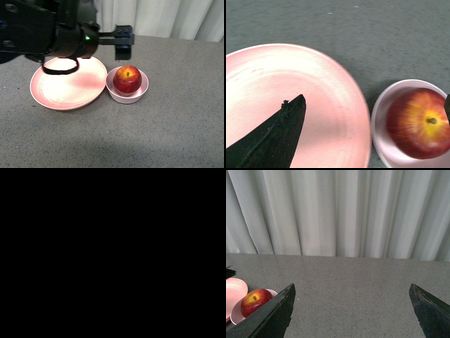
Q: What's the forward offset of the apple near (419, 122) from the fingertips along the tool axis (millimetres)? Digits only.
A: 44
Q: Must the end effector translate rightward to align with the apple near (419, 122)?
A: Yes.
